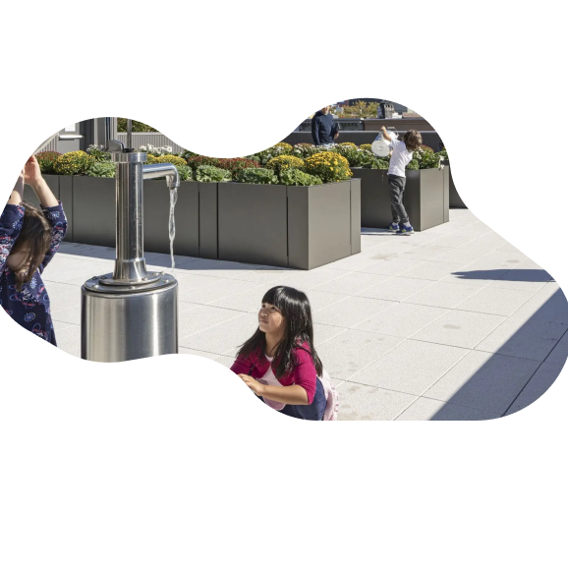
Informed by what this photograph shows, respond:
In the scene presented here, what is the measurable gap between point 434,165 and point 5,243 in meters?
10.8

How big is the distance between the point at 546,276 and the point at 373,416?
146 cm

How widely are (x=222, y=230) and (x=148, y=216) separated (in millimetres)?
4655

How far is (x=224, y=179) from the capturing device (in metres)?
8.56

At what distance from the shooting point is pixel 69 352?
1.91 metres

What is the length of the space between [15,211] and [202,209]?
258 inches

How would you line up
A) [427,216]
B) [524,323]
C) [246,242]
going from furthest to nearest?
[427,216] > [246,242] > [524,323]

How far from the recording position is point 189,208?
853 centimetres

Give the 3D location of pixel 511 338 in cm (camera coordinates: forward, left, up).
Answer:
(501, -148, -36)

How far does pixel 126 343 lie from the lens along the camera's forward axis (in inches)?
81.6

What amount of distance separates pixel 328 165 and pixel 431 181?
3189mm

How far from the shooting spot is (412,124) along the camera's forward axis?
3.11 m

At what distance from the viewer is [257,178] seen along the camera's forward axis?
8.55 m

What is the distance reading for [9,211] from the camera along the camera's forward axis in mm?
1719

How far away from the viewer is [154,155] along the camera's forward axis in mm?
2651

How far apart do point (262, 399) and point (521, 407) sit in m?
0.70

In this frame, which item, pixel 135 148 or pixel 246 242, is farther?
pixel 246 242

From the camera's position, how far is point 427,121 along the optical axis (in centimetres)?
180

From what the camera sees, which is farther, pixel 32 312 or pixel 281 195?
pixel 281 195

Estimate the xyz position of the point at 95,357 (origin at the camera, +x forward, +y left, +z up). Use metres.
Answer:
(2.08, 0.51, -0.20)

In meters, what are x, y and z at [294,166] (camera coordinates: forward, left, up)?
(8.71, -0.12, 1.33)

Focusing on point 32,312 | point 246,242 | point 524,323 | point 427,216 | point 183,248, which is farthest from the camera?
point 427,216

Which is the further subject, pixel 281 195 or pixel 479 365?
pixel 281 195
